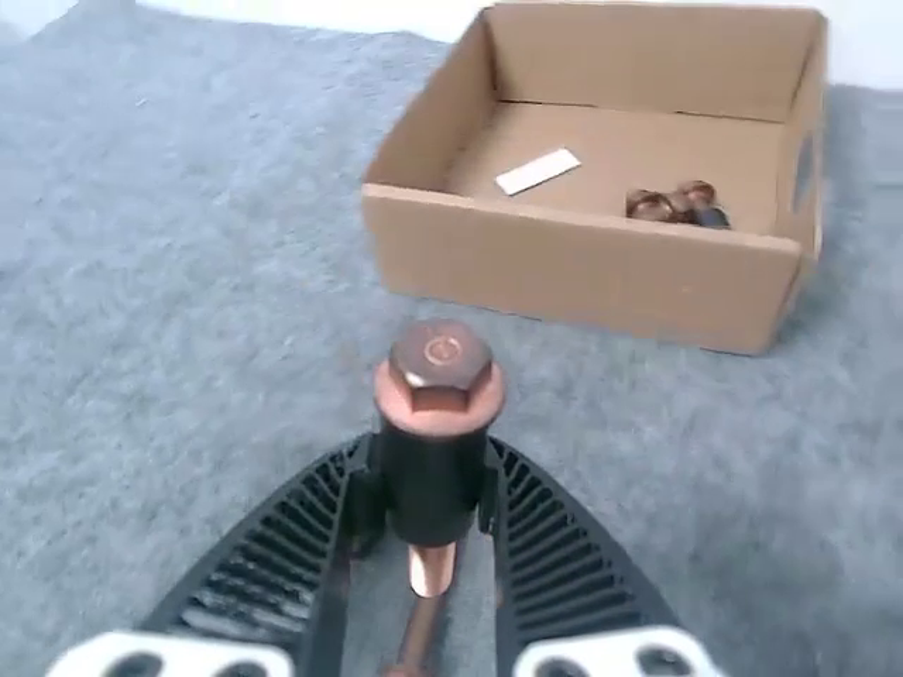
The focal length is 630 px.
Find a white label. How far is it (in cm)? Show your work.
Location: (559, 161)
Edge pixels: (501, 187), (574, 155)
Size in the image = √((574 − 501)² + (187 − 155)²) = 80 px
Actual size ≈ 4.9 cm
Depth = focal length × actual size ÷ size in the image = 630 × 4.9 ÷ 80 = 38.6 cm
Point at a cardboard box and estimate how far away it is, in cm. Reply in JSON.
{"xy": [663, 95], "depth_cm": 39.6}
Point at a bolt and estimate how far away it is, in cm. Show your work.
Location: (440, 363)
Edge pixels: (390, 366), (491, 366)
Size in the image = 491 − 390 = 101 px
Actual size ≈ 1.8 cm
Depth = focal length × actual size ÷ size in the image = 630 × 1.8 ÷ 101 = 11.2 cm
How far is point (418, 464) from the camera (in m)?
0.113
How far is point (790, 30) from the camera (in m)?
0.343
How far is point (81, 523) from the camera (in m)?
0.277
